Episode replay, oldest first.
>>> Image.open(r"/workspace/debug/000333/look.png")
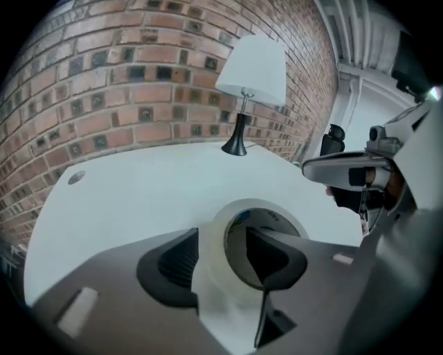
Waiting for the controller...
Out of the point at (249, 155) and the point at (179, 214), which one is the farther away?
The point at (249, 155)
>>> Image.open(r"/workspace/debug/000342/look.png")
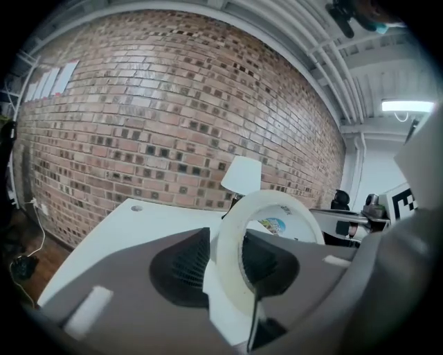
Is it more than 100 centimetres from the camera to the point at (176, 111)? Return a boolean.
False
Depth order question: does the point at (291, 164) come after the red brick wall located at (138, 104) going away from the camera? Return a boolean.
True
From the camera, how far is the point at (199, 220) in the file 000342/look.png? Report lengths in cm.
Around 50.1 centimetres
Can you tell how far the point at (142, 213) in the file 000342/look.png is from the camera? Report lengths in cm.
Around 39.4 centimetres
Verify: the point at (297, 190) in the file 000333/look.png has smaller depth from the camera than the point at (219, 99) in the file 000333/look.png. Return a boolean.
True
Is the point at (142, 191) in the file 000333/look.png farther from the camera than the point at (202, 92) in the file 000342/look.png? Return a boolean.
False
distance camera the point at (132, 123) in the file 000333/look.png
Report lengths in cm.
Around 22.9 centimetres
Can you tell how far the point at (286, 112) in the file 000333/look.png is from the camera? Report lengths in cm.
Around 58.3 centimetres
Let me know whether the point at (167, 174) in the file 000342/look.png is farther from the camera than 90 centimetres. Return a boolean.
False
